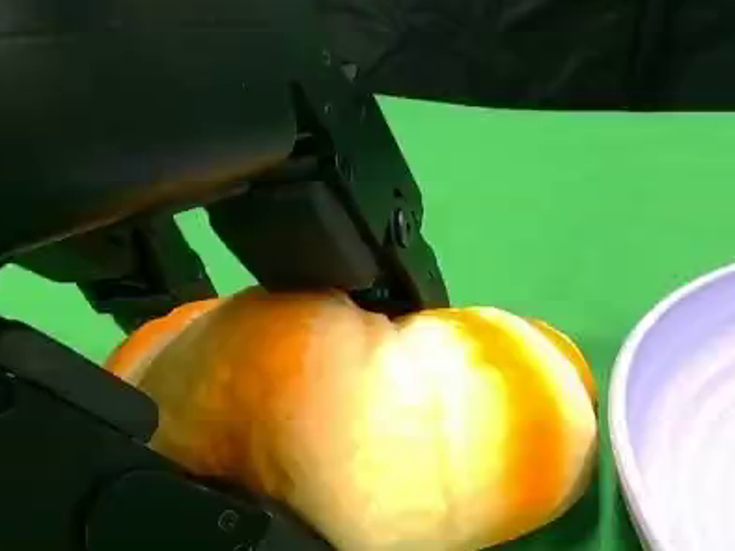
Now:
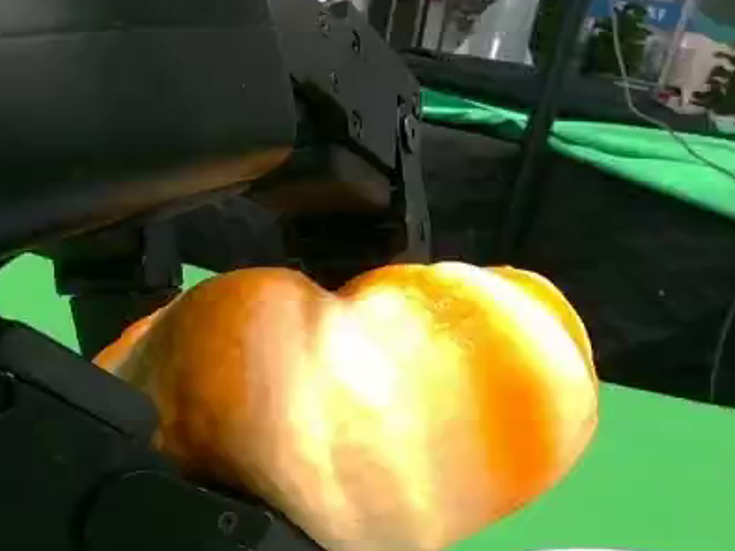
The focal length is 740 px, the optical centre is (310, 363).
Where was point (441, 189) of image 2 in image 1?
out of view
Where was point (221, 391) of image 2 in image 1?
moved
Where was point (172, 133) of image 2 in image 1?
on the gripper
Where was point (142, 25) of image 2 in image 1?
on the gripper
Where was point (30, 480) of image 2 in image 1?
on the gripper
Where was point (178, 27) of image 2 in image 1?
on the gripper
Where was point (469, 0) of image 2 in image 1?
out of view
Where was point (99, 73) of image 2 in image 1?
on the gripper
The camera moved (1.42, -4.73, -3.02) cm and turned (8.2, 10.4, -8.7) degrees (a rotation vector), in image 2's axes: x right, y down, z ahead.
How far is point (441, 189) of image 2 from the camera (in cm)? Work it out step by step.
Match in image 1: out of view, so can't triangulate
Estimated depth ~ 75.0 cm
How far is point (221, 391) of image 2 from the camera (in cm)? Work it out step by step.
Match in image 1: it moved, so can't triangulate
Estimated depth ~ 10.8 cm
